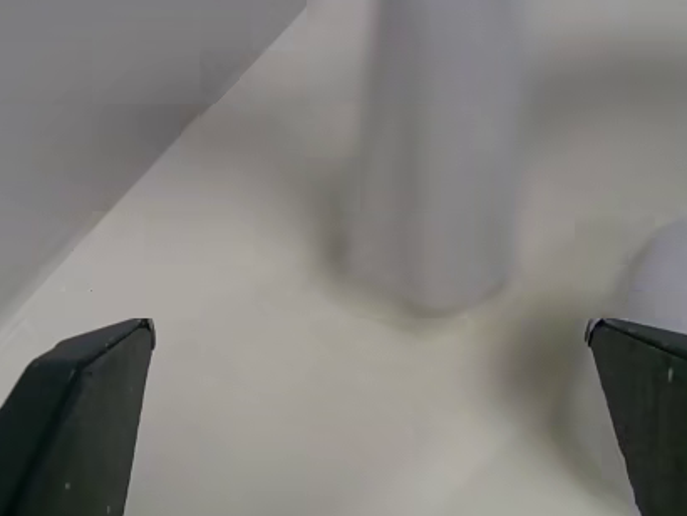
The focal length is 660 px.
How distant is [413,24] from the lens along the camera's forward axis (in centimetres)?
21.7

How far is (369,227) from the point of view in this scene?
0.27 meters

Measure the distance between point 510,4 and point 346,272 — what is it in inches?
5.32

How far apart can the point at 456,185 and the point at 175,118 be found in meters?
0.23

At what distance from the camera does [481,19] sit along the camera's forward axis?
0.719 ft

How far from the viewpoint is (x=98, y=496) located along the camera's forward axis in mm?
74

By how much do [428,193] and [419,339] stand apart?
0.06 m

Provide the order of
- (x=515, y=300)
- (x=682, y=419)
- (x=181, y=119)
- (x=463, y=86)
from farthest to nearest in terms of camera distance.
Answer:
1. (x=181, y=119)
2. (x=515, y=300)
3. (x=463, y=86)
4. (x=682, y=419)

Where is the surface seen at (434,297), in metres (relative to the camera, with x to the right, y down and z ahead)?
(0.038, 0.017, 0.277)

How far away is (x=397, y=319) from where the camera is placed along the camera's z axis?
0.942 feet

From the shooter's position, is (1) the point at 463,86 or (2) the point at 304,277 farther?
(2) the point at 304,277

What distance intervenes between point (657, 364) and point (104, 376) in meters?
0.07

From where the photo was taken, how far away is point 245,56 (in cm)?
46.9

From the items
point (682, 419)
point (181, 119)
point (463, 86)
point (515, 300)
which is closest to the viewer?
point (682, 419)

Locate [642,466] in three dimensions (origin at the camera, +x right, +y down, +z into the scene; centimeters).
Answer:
(4.1, 2.9, 9.1)

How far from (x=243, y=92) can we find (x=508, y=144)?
0.23 meters

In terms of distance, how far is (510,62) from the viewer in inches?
9.30

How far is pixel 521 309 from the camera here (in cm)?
28.9

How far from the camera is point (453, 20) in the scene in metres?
0.22

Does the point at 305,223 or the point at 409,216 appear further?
the point at 305,223

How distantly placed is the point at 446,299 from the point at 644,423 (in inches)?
7.40

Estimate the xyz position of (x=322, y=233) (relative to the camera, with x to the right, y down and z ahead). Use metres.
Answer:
(-0.011, -0.012, 0.330)
